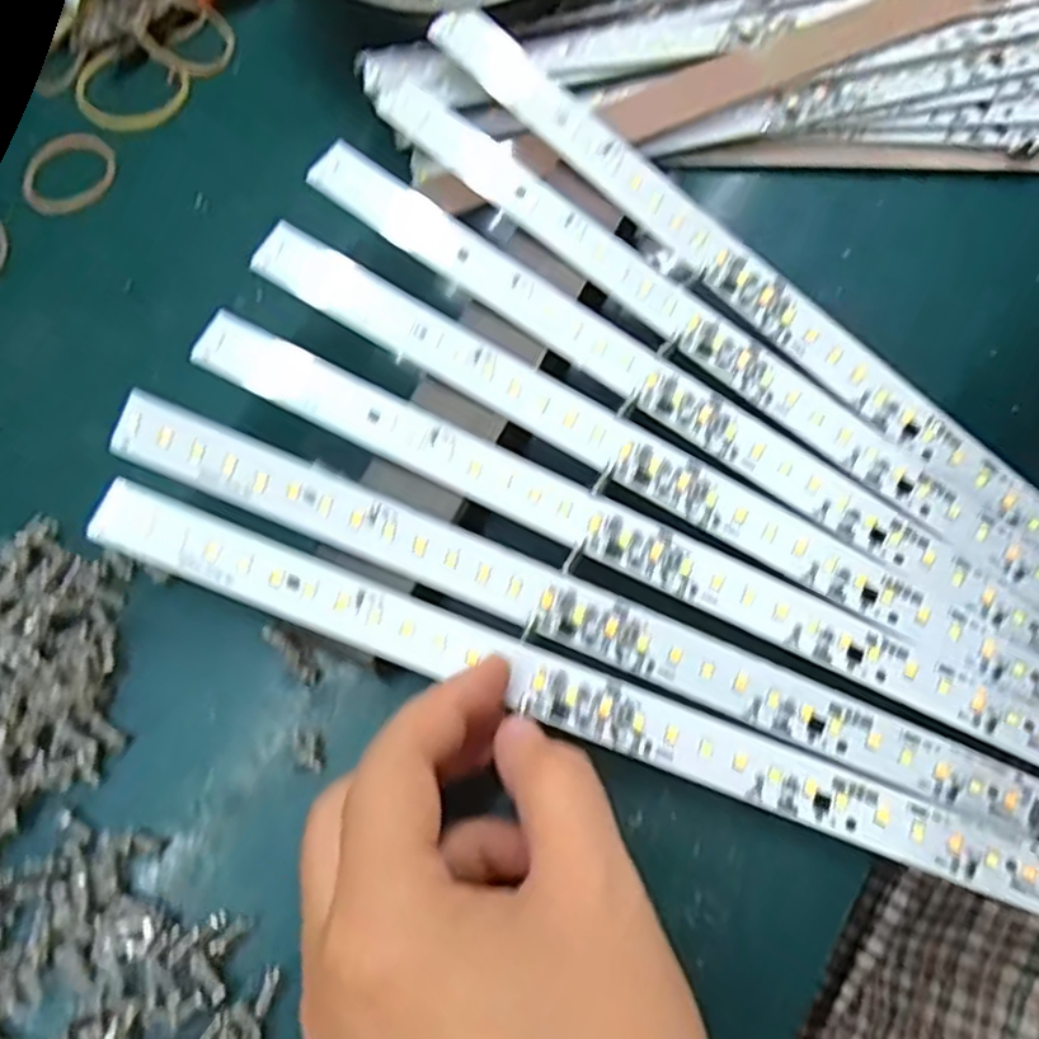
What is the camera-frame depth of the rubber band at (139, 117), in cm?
33.6
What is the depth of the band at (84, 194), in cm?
32.3
